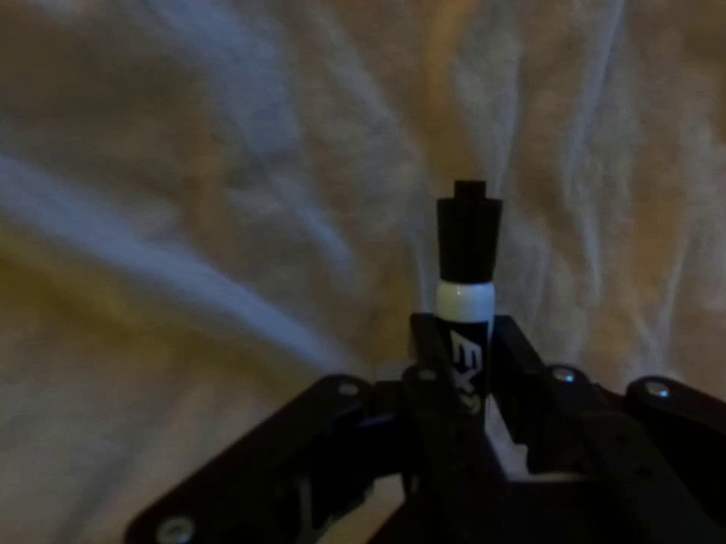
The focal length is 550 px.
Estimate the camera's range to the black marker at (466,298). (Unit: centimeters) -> Roughly 15.0 cm.
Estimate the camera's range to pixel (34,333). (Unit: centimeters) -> Roughly 14.9 cm.
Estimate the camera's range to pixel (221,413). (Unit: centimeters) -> Roughly 18.0 cm.
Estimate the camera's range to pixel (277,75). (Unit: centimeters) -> Roughly 14.3 cm.
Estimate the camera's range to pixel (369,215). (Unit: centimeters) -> Roughly 16.6 cm.
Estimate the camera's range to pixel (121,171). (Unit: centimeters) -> Roughly 14.1 cm.
